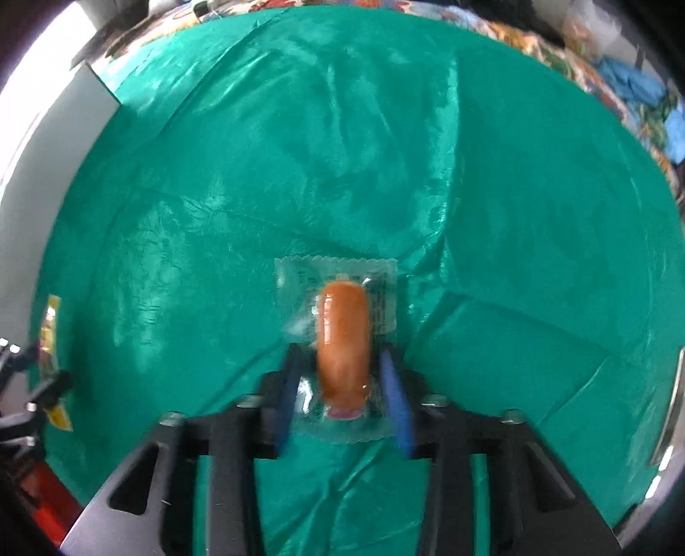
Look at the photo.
The distance from the camera to the spot at (303, 206) is 14.0 cm.
The nearer to the camera, of the spot at (547, 229) and the spot at (408, 499), is the spot at (408, 499).
From the viewpoint of this photo, the spot at (362, 257) is 13.2 cm away.
